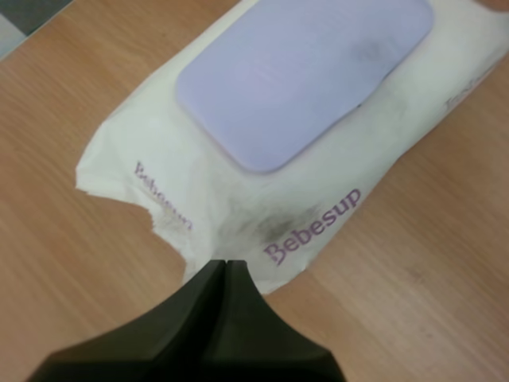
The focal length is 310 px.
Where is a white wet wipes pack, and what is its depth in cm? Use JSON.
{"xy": [262, 203], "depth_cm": 13.0}
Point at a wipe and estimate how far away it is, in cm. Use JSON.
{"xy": [151, 158], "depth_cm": 14.4}
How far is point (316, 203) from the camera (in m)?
0.130
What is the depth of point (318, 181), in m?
0.128
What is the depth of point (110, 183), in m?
0.162
